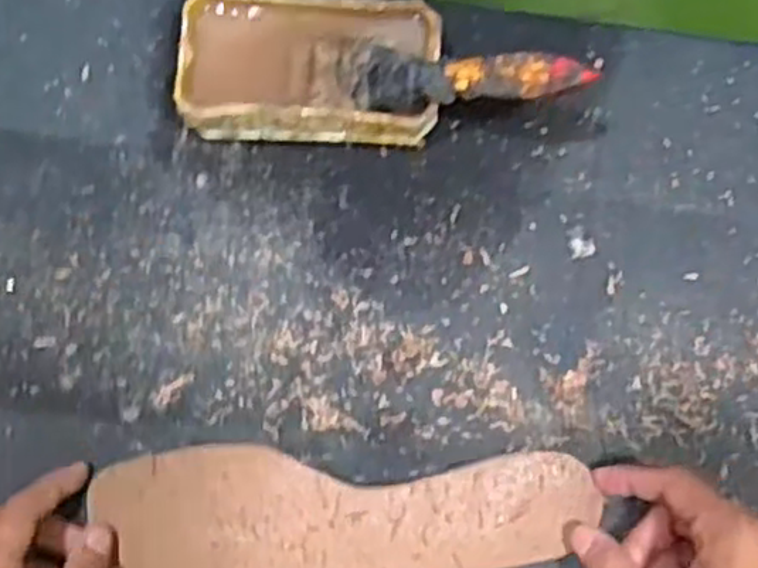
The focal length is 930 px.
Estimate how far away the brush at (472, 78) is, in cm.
44.0
